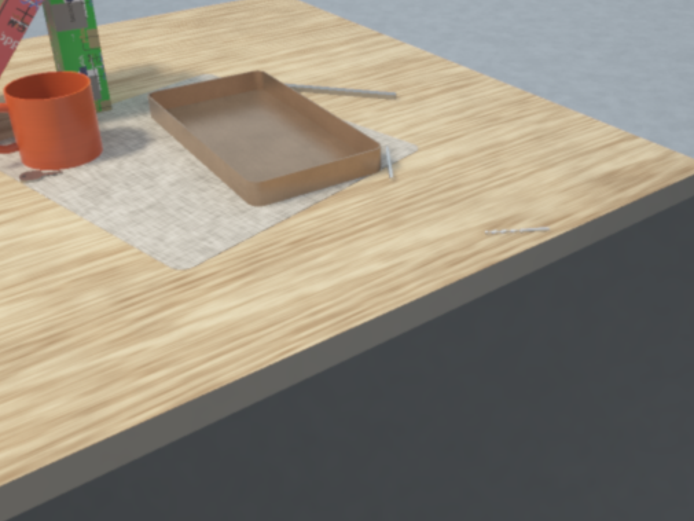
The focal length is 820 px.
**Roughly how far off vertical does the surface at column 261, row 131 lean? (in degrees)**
90°

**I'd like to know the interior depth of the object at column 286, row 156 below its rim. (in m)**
0.026 meters

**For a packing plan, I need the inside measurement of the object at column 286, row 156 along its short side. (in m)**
0.157 meters

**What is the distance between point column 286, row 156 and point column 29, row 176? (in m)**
0.275 meters

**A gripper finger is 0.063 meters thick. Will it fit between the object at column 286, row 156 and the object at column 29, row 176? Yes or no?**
yes

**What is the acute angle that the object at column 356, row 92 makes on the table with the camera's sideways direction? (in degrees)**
14°

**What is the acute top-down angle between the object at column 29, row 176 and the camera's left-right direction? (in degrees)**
16°

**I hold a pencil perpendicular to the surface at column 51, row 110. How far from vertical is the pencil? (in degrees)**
90°

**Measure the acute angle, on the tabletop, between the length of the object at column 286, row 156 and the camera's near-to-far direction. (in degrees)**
31°

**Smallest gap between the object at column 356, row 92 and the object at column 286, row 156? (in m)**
0.007 meters

